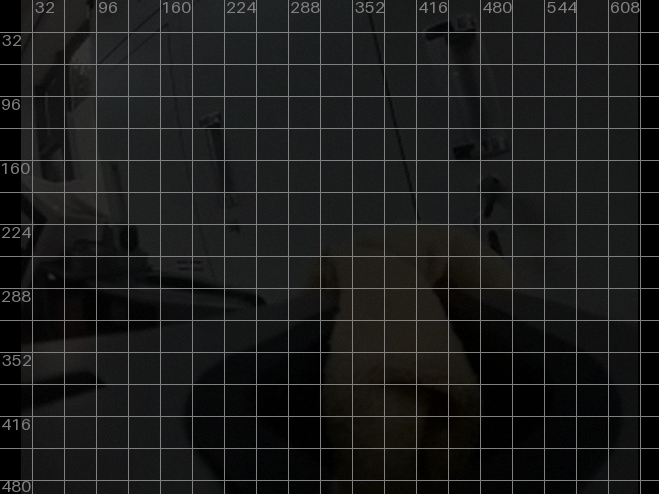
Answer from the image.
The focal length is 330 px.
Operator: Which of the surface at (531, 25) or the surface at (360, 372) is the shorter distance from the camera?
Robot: the surface at (360, 372)
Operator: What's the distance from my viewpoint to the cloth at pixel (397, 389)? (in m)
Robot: 0.087 m
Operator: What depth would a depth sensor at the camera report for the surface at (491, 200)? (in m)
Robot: 0.233 m
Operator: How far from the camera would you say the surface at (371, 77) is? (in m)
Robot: 0.253 m
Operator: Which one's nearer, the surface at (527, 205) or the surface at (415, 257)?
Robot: the surface at (415, 257)
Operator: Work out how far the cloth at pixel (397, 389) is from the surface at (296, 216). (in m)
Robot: 0.275 m
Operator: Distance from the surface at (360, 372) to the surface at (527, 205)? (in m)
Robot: 0.204 m
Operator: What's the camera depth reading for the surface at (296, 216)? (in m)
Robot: 0.348 m
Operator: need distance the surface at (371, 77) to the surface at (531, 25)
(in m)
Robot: 0.139 m
